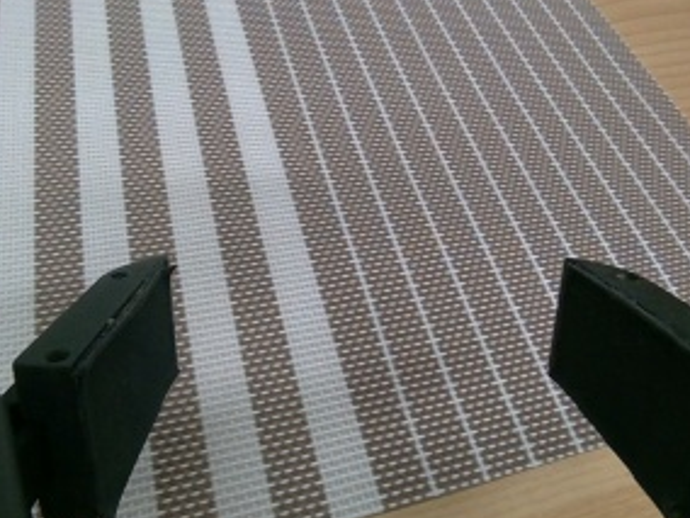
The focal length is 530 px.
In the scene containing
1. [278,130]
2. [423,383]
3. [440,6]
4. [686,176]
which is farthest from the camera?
[440,6]

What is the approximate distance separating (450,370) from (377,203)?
0.05m

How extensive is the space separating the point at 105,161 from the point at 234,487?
94 millimetres

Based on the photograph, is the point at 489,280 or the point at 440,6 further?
the point at 440,6

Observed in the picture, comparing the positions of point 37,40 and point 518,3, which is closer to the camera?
point 37,40

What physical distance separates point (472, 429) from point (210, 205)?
0.288 feet

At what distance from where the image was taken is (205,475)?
0.11m

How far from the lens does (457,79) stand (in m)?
0.19

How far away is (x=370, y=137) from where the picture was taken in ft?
0.55

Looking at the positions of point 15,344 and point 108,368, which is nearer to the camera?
point 108,368

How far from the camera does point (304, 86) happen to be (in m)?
0.17

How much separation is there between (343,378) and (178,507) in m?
0.04

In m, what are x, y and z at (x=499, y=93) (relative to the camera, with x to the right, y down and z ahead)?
(0.054, -0.058, 0.188)

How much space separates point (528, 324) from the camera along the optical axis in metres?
0.14

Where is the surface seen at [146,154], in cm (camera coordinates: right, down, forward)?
(-5.7, -3.0, 14.8)

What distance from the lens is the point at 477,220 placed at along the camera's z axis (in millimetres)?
156

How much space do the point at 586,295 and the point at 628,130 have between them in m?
0.13

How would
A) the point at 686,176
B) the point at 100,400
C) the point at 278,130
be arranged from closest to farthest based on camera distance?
the point at 100,400, the point at 278,130, the point at 686,176

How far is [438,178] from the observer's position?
16.2cm

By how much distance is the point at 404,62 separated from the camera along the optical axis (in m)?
0.19

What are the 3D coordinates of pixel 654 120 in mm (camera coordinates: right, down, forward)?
(111, -50, 195)

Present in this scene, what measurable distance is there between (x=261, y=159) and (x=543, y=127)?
97 mm

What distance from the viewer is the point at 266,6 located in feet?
0.63
